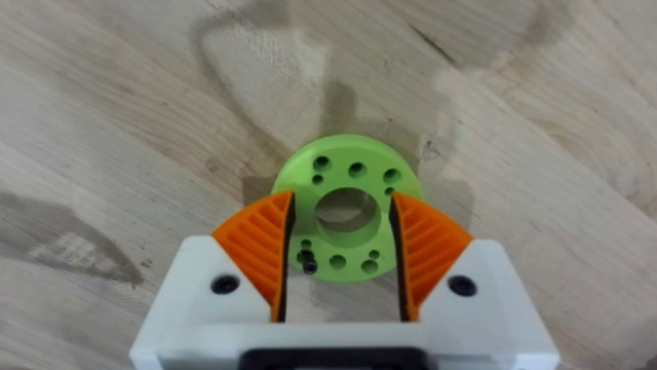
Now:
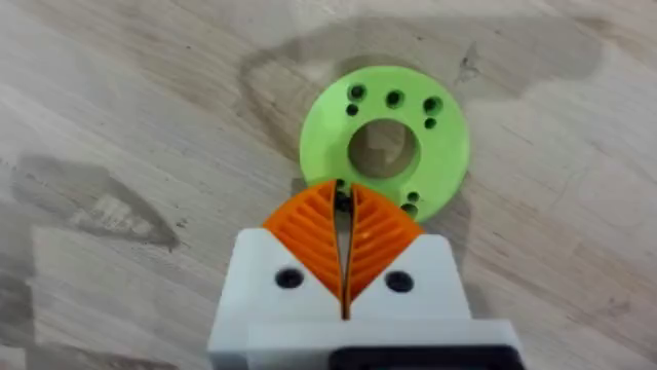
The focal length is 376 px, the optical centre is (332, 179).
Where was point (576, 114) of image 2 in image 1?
[519, 197]
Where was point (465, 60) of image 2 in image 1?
[429, 142]
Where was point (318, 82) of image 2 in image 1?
[291, 147]
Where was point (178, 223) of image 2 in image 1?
[143, 263]
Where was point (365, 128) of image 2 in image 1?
[330, 196]
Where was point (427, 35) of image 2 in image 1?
[397, 117]
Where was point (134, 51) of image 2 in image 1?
[107, 101]
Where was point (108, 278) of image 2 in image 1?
[67, 308]
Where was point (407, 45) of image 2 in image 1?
[377, 124]
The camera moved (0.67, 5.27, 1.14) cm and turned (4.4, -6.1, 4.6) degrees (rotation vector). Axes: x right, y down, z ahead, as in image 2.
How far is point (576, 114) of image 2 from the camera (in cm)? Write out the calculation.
In image 1: (519, 197)
Lens distortion: small
Without the rotation = (519, 197) rotated by (-4.4, 6.1, -4.6) degrees = (575, 210)
Disparity in y = 210 - 114 = 96 px
Pixels from centre = 210 - 179 = 31 px
Depth = (focal length * move down - pixels from centre * move ahead) / disparity = (376 * 5.27 - 31 * 1.14) / 96 = (1981.52 - 35.34) / 96 = 1946.18 / 96 = 20.3 cm
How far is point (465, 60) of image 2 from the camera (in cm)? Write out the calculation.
In image 1: (429, 142)
Lens distortion: small
Without the rotation = (429, 142) rotated by (-4.4, 6.1, -4.6) degrees = (470, 161)
Disparity in y = 161 - 60 = 101 px
Pixels from centre = 161 - 179 = -18 px
Depth = (focal length * move down - pixels from centre * move ahead) / disparity = (376 * 5.27 - (-18) * 1.14) / 101 = (1981.52 - (-20.52)) / 101 = 2002.04 / 101 = 19.8 cm
